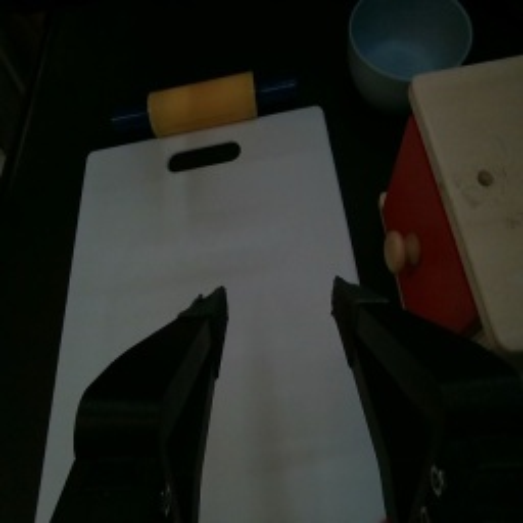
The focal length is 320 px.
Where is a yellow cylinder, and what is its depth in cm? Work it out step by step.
Location: (223, 101)
Edge pixels: (149, 116), (255, 94)
Apparent size = √((255 − 149)² + (116 − 94)²) = 108 px
True size ≈ 11.0 cm
Distance = focal length × true size / apparent size = 320 × 11.0 / 108 = 32.6 cm
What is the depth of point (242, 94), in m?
0.324
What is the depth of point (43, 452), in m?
0.248
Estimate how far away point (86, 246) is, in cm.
31.4
